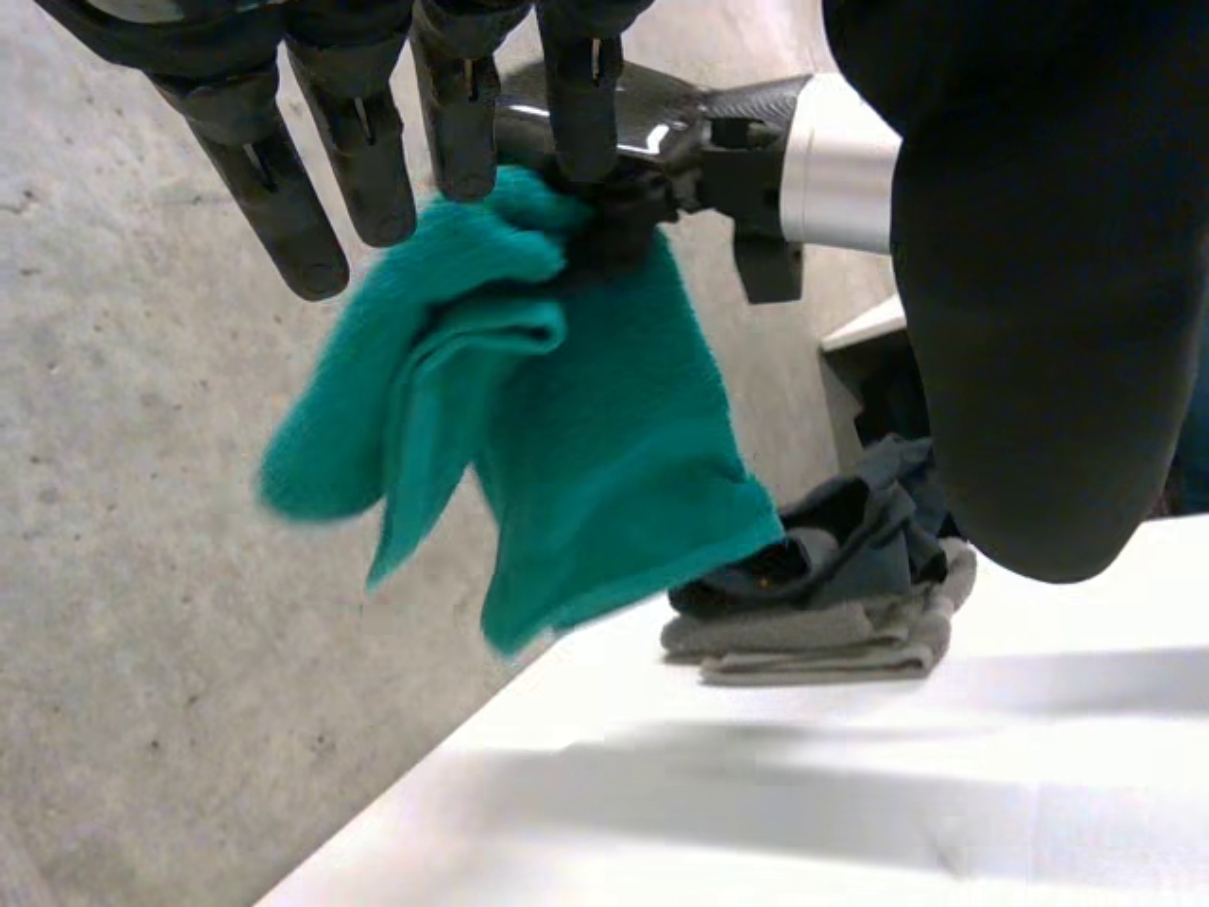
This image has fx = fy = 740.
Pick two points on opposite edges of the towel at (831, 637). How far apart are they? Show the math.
Physical span ≈ 22.8 cm
Opposite edges: (701, 675), (964, 599)
Span in pixels = √((964 − 701)² + (675 − 599)²) = 274 px
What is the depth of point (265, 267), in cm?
70.1
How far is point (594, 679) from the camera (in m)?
0.75
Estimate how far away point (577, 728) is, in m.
0.66
